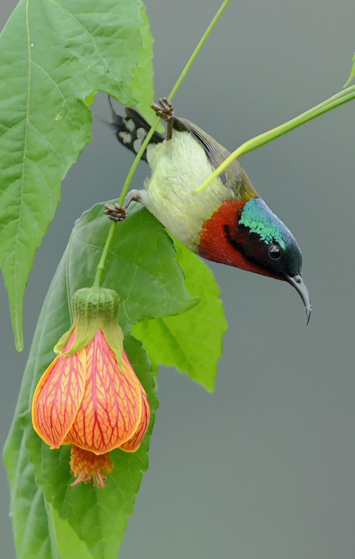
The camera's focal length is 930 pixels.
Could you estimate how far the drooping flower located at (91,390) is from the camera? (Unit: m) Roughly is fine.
Along the camera's viewing axis, the drooping flower located at (91,390) is 0.25m out.
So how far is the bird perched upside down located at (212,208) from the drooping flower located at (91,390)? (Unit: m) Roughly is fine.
The distance of the bird perched upside down located at (212,208) from the drooping flower located at (91,390) is about 0.10m.
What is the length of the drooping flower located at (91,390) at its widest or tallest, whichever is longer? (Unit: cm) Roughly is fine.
The maximum extent of the drooping flower located at (91,390) is roughly 5cm.
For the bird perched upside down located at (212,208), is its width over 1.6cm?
Yep.
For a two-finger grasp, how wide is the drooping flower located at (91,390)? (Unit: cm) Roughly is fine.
Width-wise, the drooping flower located at (91,390) comes in at 3cm.
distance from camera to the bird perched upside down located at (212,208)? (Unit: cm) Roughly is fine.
The range from the camera to the bird perched upside down located at (212,208) is 33cm.
